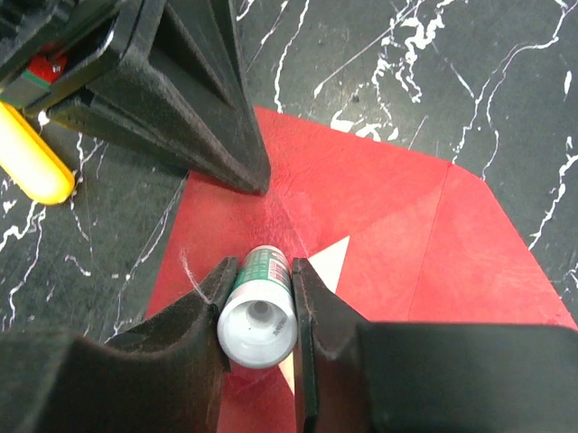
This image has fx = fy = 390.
Question: How much distance separates the camera from the point at (564, 193), in meters? Round it.
Answer: 0.18 m

Question: What's the depth of the point at (366, 180) in this frame, in meters? Round it.
Answer: 0.17 m

Question: Is distance camera to the point at (278, 272) smaller than 0.073 m?
Answer: nope

Question: If I drew a straight line from the point at (201, 79) to the point at (375, 207), how long would it be, in meters? Round it.
Answer: 0.09 m

Question: If I drew a straight line from the point at (278, 272) to the point at (232, 63), how long would it be, in meters? Round it.
Answer: 0.08 m

Question: Range to the point at (232, 63), in meters? Round it.
Answer: 0.15 m

